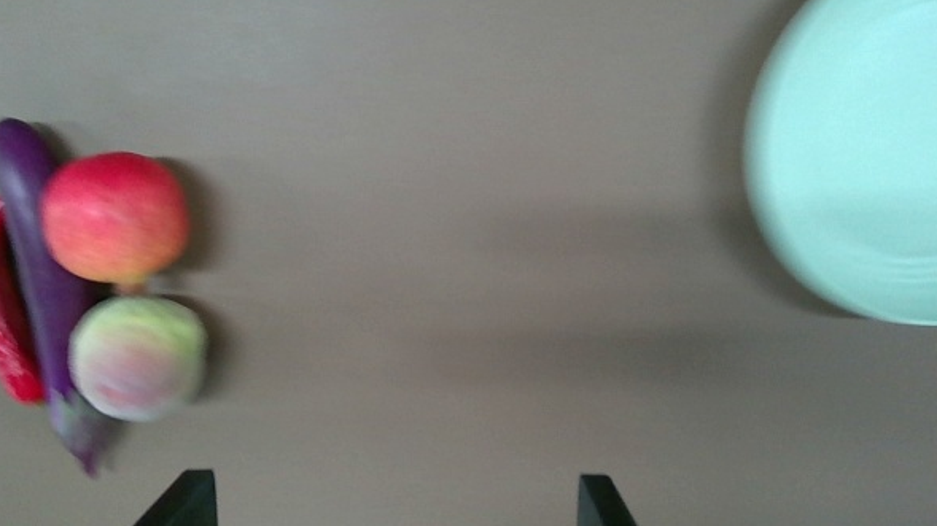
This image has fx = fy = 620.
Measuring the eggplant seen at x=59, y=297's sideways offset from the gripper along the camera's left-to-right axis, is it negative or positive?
negative

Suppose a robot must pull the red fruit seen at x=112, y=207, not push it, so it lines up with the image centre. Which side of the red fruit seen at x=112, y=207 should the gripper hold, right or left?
right

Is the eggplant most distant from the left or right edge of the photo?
right

